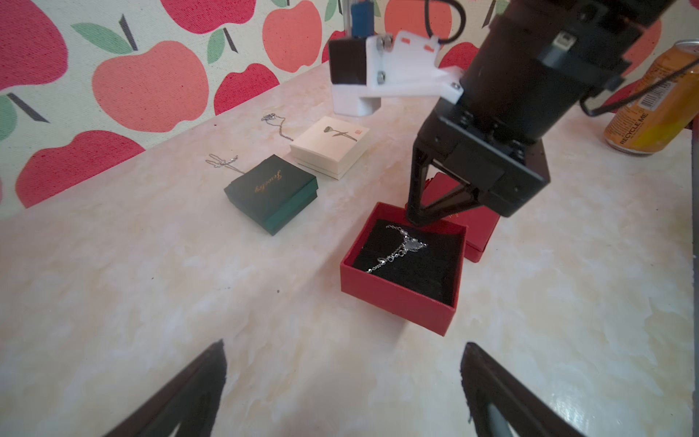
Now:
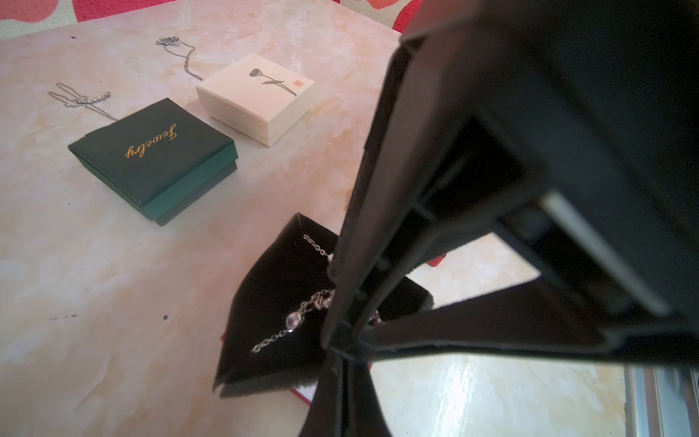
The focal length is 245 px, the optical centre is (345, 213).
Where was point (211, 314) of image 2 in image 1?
[305, 290]
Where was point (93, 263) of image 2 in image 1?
[236, 258]
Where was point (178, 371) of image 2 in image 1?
[287, 323]
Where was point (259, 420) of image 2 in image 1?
[339, 358]
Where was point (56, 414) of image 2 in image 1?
[225, 340]
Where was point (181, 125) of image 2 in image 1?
[284, 170]
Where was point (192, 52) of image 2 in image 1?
[283, 121]
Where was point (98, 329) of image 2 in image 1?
[242, 296]
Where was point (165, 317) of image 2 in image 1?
[278, 291]
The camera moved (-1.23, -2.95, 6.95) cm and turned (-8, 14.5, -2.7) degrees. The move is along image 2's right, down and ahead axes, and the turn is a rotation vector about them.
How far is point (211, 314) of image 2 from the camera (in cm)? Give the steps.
In image 1: (305, 290)
Lens distortion: small
With the camera's turn undone = (305, 290) rotated by (8, -14.5, 2.7) degrees = (237, 255)
Shift in y = 255 − 314 = -59 px
Pixels from centre = 255 − 213 = 42 px
Depth = (focal length × move down − pixels from centre × move ahead) / shift = (245 × (-2.95) − 42 × 6.95) / (-59) = (-722.75 − 291.9) / (-59) = -1014.65 / (-59) = 17.2 cm
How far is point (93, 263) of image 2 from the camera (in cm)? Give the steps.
In image 1: (236, 258)
Lens distortion: small
With the camera's turn undone = (236, 258) rotated by (8, -14.5, 2.7) degrees = (151, 220)
Shift in x = 151 − 93 = 58 px
Pixels from centre = 151 − 345 = -194 px
Depth = (focal length × move right − pixels from centre × move ahead) / shift = (245 × (-1.23) − (-194) × 6.95) / 58 = (-301.35 − (-1348.3)) / 58 = 1046.95 / 58 = 18.1 cm
